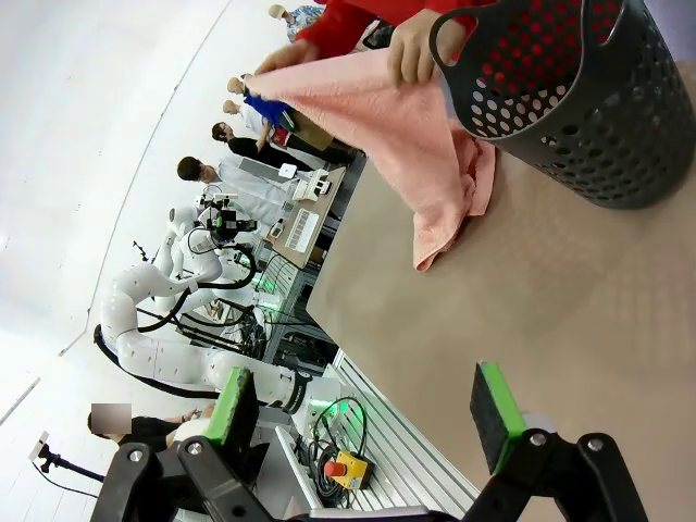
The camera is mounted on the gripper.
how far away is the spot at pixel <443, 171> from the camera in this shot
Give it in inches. 22.9 inches
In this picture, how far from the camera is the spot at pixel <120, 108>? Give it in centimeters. 327.4 centimeters
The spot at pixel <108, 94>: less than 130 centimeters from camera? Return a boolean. False
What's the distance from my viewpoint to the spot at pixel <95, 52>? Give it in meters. 3.005 meters
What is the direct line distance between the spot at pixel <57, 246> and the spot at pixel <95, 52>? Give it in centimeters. 206.7 centimeters
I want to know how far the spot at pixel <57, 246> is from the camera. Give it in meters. 3.338 meters
